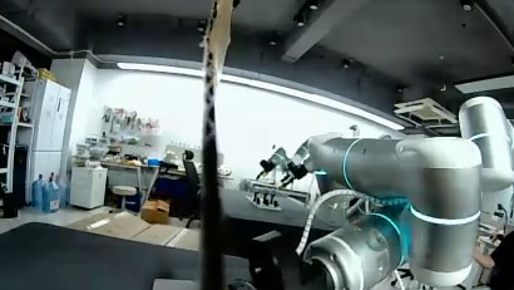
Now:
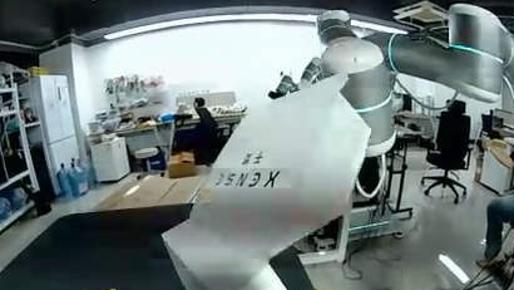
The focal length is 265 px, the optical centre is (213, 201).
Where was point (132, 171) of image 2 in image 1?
[105, 204]
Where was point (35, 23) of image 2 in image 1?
[60, 26]
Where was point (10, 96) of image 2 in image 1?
[14, 88]
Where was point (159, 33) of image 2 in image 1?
[170, 77]
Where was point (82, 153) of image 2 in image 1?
[62, 171]
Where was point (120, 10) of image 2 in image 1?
[141, 43]
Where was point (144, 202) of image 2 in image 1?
[117, 234]
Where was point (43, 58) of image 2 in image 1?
[55, 64]
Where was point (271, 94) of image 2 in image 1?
[263, 163]
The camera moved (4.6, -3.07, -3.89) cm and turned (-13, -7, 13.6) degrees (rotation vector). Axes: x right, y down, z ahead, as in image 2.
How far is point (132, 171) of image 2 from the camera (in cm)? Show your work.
Same point in image 1: (105, 204)
Lens distortion: too large to triangulate
Depth ~ 442.5 cm
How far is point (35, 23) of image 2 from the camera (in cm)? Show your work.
Same point in image 1: (60, 26)
Lens distortion: too large to triangulate
Depth ~ 294.0 cm
